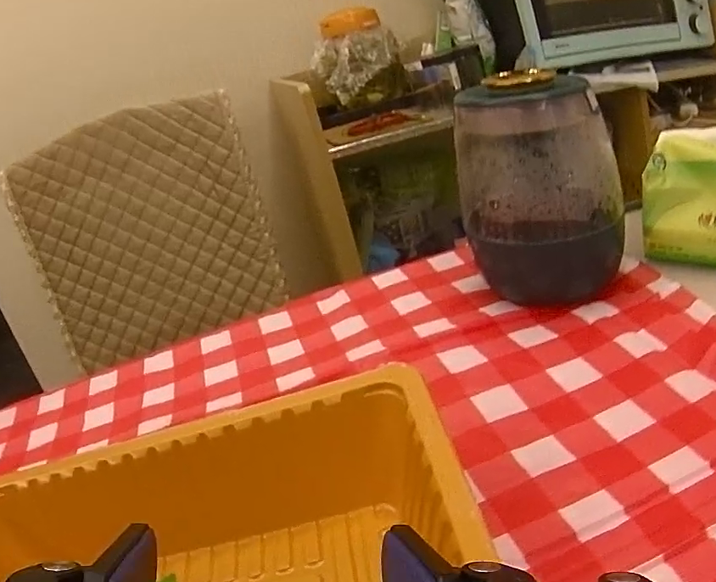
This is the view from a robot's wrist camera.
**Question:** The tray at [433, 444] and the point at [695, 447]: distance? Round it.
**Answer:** 15 centimeters

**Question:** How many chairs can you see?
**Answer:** One chair.

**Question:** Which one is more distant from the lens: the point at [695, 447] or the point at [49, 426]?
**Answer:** the point at [49, 426]

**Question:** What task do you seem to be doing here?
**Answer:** I seem to be reaching into a container on the table, perhaps to pick up or place something.

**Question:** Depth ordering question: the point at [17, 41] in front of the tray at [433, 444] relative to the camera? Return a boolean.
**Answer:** false

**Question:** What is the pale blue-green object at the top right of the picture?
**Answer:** It looks like a countertop toaster oven.

